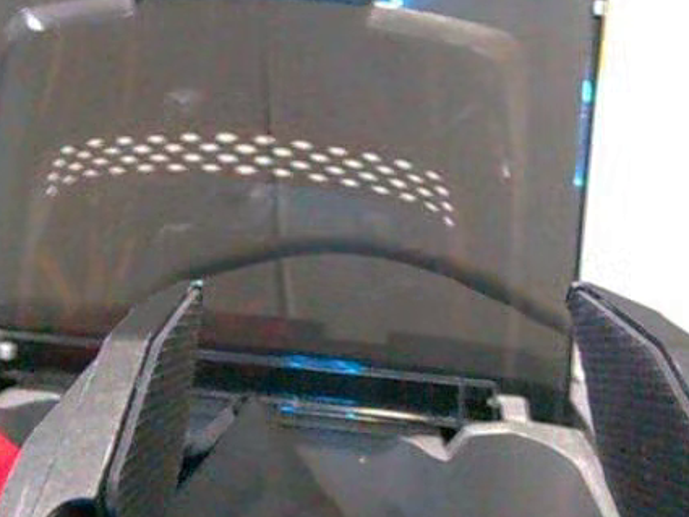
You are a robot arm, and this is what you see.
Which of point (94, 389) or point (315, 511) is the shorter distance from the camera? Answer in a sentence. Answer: Of point (94, 389) and point (315, 511), the shallower in depth is point (94, 389).
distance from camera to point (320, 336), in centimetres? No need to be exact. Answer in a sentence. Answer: The estimated depth of point (320, 336) from the camera is 44 centimeters.
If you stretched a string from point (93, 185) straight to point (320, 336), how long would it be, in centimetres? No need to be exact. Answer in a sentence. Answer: The straight-line distance between point (93, 185) and point (320, 336) is 18 centimeters.
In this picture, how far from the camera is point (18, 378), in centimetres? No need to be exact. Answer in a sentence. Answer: From the lens, point (18, 378) is about 43 centimeters away.
